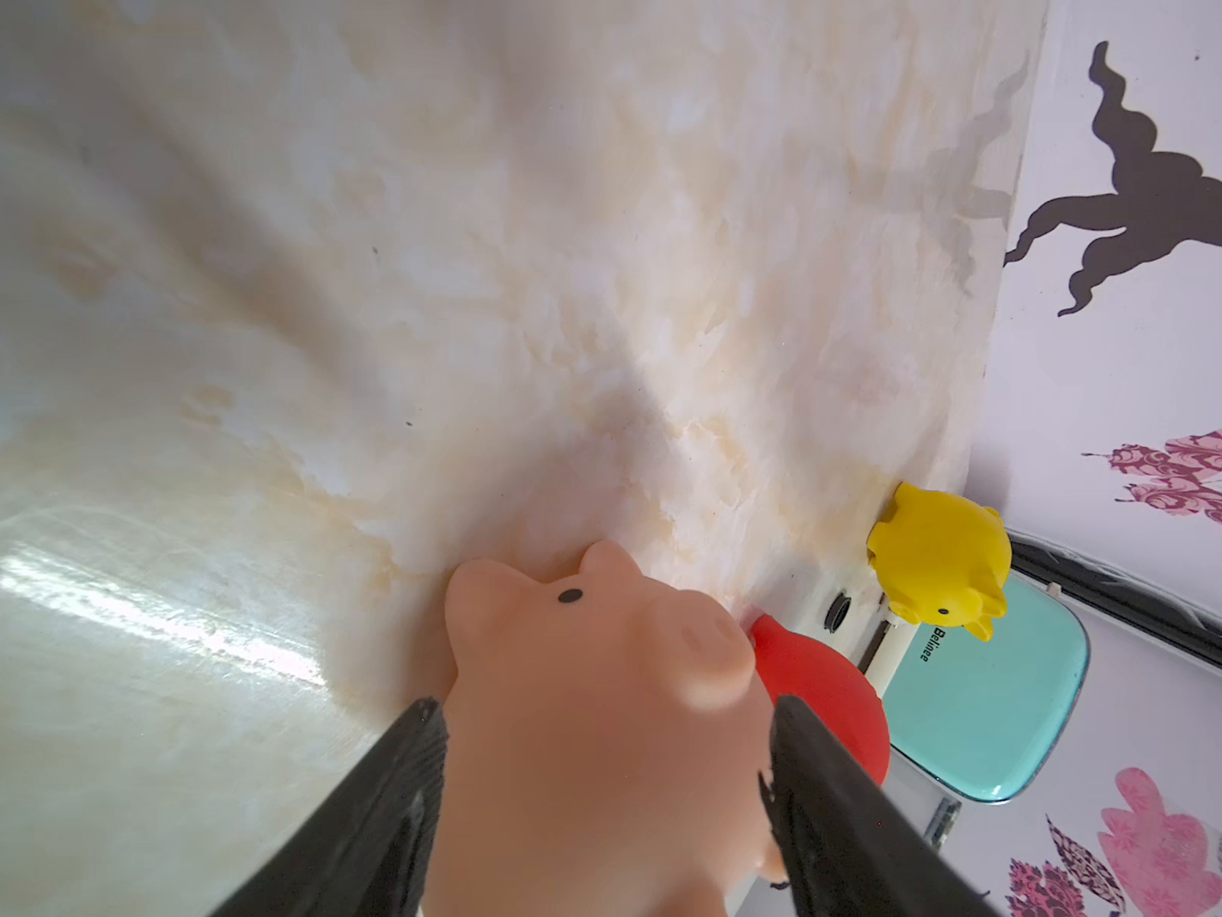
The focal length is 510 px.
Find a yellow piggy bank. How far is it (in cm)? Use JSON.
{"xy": [939, 549], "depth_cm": 44.6}
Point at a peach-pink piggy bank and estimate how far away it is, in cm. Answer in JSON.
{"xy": [608, 711], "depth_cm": 11.8}
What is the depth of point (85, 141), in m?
0.082
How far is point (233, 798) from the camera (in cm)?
13.9
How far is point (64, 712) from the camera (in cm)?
10.7
